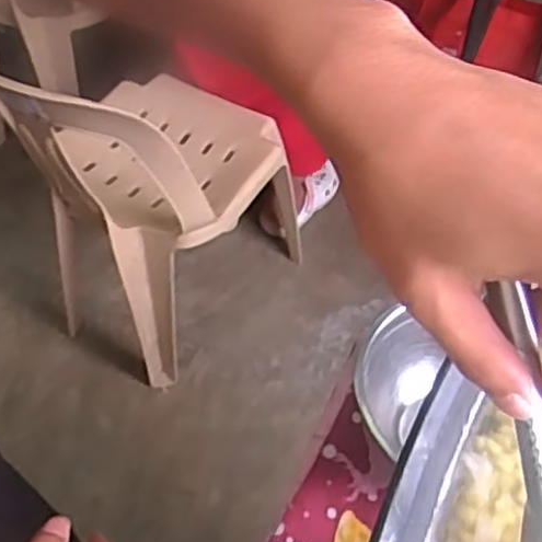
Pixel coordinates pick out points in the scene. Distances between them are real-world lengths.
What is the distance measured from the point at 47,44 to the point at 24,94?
760mm

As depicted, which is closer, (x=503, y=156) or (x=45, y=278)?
(x=503, y=156)

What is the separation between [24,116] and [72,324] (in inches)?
26.84

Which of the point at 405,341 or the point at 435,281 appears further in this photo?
the point at 405,341

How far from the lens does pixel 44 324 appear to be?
159.3 cm

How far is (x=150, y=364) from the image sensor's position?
4.937ft

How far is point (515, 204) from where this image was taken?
0.21 metres

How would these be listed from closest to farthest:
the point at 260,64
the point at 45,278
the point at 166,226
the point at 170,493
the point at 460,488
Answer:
the point at 260,64
the point at 460,488
the point at 166,226
the point at 170,493
the point at 45,278

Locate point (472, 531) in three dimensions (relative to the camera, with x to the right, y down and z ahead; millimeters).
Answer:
(83, 106, 320)

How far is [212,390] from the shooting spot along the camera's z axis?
1533mm

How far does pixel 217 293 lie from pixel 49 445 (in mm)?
456

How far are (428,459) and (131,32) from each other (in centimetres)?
135.5

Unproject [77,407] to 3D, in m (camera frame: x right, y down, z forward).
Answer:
(-0.381, 0.264, 1.512)

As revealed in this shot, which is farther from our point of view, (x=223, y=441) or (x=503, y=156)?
(x=223, y=441)

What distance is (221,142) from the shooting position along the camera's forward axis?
1378mm

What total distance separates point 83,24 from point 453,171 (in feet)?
4.85

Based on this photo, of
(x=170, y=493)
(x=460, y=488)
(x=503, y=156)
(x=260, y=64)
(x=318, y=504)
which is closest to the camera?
(x=503, y=156)

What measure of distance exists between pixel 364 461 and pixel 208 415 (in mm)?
803

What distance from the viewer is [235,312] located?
164.9 cm

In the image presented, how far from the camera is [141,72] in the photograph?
1.52 metres

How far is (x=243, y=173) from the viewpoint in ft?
4.32

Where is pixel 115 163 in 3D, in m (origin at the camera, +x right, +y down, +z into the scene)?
(-0.283, -0.196, 1.341)

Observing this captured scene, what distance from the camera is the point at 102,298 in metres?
1.60
